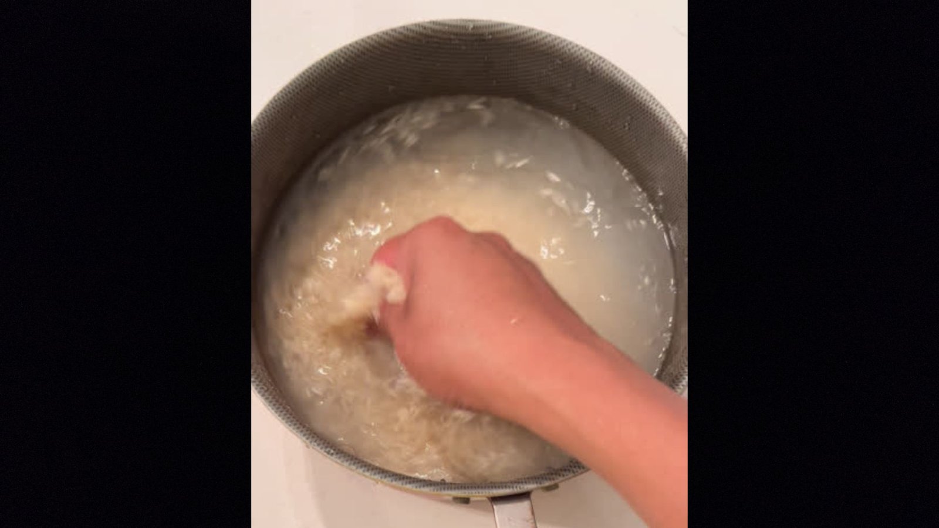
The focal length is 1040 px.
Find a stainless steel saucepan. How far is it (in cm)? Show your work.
Position in the image: (469, 73)
Endpoints: (375, 36), (675, 389)
Apparent span = sqrt((675 - 375)^2 + (389 - 36)^2) = 463 px
Actual span: about 19.5 cm
Distance from the camera = focal length * actual span / apparent span = 1040 * 19.5 / 463 = 43.8 cm
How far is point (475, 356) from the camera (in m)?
0.38
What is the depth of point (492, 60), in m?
0.45
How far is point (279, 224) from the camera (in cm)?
45.8
